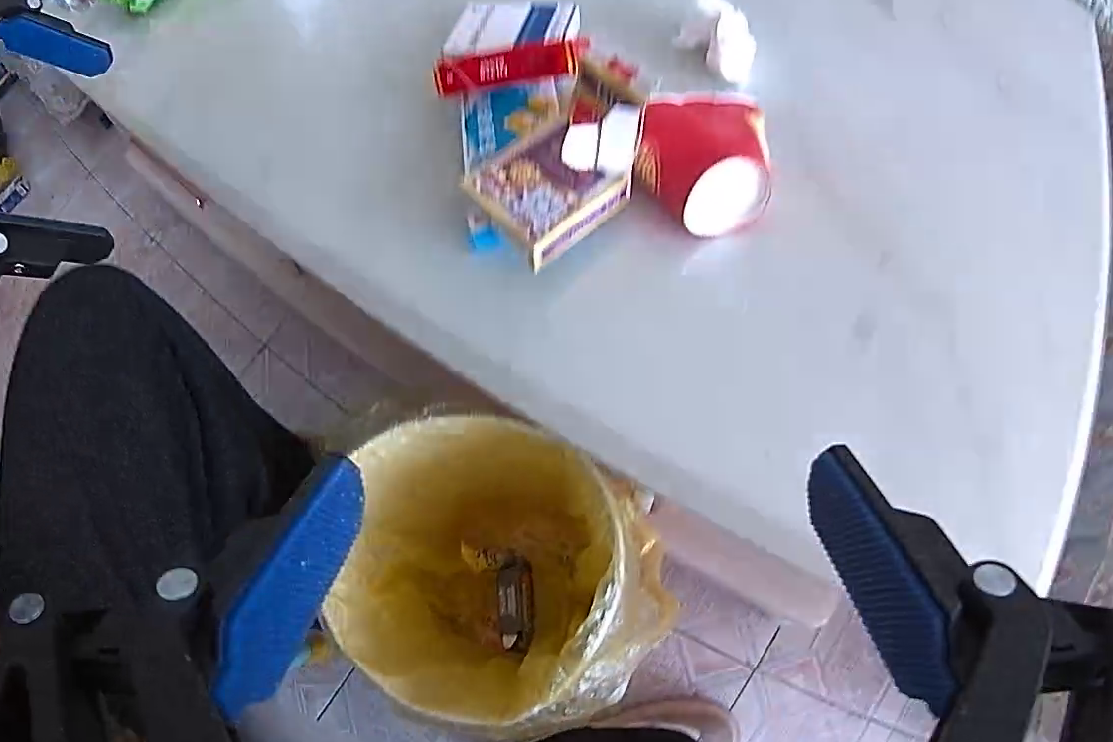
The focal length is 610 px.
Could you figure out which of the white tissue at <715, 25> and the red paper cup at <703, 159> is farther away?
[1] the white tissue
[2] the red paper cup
1
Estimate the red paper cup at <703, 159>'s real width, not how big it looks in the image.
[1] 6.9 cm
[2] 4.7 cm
1
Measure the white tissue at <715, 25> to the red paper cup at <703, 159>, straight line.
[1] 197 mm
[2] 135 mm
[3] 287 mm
2
